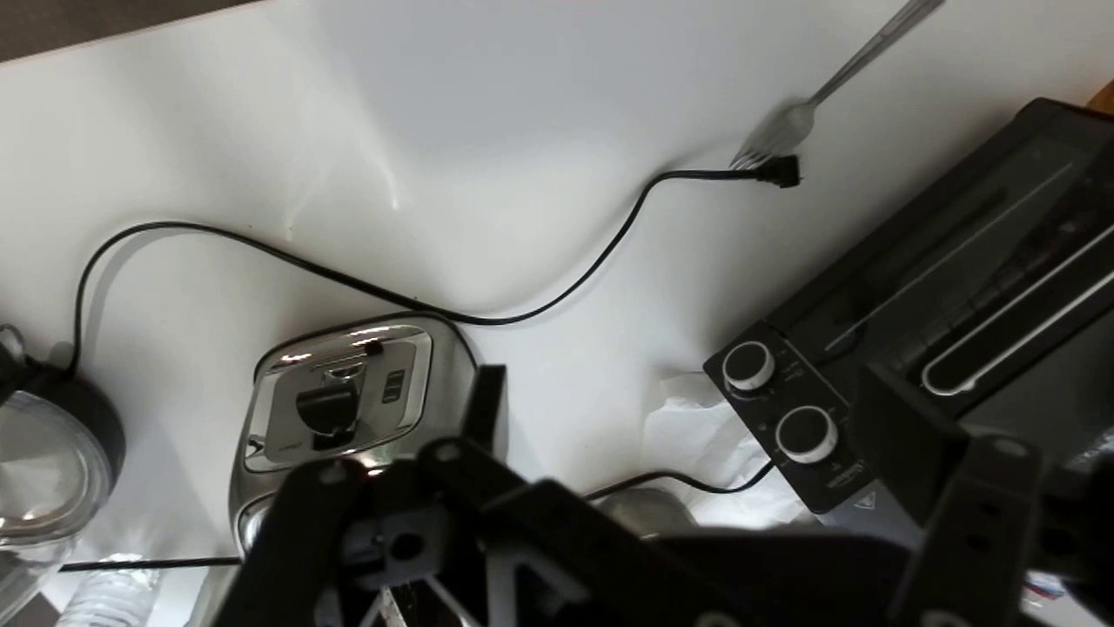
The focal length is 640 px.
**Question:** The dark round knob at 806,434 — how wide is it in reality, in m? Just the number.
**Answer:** 0.044

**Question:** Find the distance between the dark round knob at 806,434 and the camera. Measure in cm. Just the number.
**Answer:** 49.8

